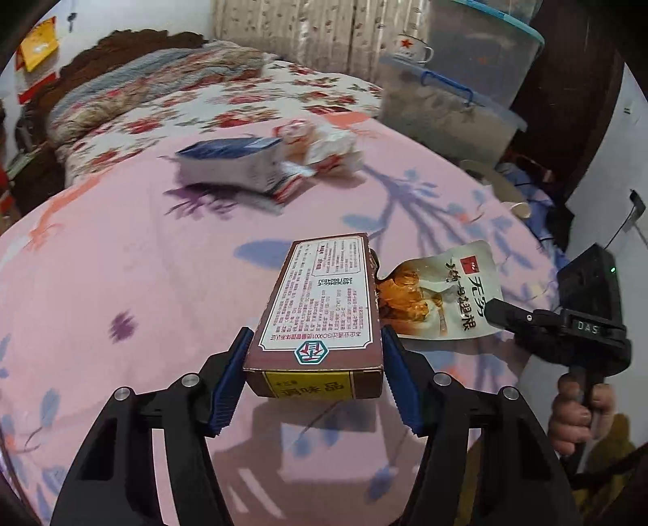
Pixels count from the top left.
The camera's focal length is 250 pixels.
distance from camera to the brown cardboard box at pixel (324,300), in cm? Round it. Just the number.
11
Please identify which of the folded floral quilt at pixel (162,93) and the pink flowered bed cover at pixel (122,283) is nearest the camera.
pink flowered bed cover
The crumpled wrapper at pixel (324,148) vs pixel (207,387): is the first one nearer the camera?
Nope
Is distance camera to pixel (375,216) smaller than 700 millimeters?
Yep
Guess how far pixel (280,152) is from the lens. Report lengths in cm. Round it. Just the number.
24
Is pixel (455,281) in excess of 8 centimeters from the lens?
Yep
